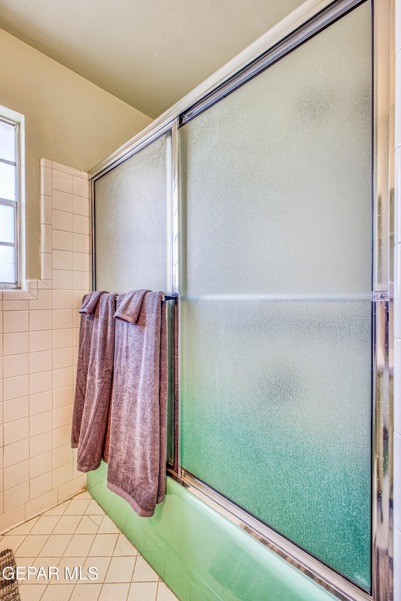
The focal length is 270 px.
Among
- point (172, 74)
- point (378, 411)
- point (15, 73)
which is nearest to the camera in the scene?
point (378, 411)

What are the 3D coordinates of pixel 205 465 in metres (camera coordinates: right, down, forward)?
(0.02, 0.58, 0.96)

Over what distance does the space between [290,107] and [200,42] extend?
39.3 inches

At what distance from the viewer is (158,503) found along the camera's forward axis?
101 cm

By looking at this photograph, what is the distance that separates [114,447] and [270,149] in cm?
122

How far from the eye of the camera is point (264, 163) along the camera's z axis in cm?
78

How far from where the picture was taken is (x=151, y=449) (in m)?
0.97

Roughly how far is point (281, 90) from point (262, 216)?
1.10 feet

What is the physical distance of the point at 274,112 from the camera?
757mm

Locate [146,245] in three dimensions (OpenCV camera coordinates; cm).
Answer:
(-24, -24, 119)

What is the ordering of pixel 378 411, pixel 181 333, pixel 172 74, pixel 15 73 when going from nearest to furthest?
pixel 378 411 → pixel 181 333 → pixel 15 73 → pixel 172 74

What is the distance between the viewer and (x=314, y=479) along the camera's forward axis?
688 mm

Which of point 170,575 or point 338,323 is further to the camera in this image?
point 170,575

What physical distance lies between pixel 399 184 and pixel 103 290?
51.9 inches

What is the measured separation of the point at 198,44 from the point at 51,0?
0.65 metres

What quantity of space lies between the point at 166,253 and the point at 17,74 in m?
1.16

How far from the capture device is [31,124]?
1.35 meters

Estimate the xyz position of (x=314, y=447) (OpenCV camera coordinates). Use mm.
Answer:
(287, 370, 686)

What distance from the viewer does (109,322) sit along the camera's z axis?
1.22 m

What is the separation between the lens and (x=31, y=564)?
1136 millimetres

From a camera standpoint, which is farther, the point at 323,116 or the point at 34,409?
the point at 34,409

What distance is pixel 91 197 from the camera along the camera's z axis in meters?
1.56

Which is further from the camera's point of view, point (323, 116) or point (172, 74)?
point (172, 74)
